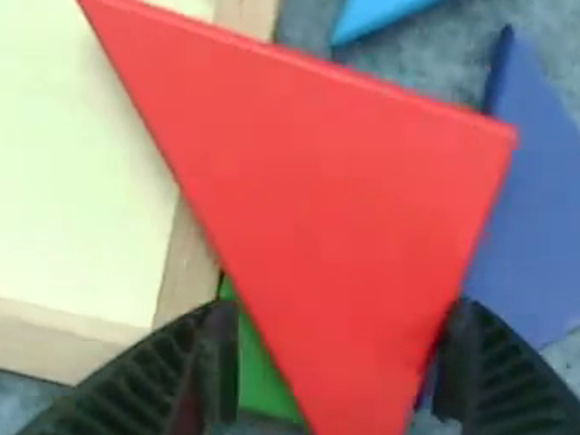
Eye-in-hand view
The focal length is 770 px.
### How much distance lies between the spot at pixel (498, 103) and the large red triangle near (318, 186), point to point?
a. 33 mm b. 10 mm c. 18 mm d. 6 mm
a. 33 mm

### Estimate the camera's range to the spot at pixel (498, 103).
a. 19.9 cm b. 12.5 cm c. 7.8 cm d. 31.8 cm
b. 12.5 cm

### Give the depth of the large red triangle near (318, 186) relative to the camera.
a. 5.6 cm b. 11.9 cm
b. 11.9 cm

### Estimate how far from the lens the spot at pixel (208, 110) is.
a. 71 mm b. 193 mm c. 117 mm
c. 117 mm

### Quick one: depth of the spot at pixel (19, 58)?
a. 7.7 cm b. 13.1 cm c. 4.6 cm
b. 13.1 cm

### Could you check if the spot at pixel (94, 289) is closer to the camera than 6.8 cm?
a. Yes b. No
b. No

